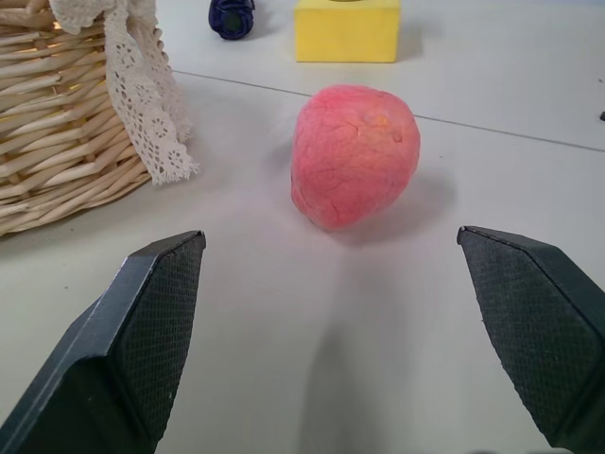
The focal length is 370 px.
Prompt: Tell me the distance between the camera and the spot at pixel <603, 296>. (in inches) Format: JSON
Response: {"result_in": 2.5}

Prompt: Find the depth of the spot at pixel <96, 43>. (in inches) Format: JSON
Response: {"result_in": 6.9}

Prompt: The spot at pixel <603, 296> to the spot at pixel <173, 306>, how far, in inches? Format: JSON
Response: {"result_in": 3.1}

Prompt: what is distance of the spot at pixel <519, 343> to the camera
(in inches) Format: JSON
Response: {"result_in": 3.0}

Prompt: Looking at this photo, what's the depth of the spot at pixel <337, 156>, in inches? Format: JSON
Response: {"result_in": 6.2}

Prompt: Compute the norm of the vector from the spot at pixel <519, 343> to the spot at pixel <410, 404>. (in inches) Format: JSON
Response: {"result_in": 2.5}

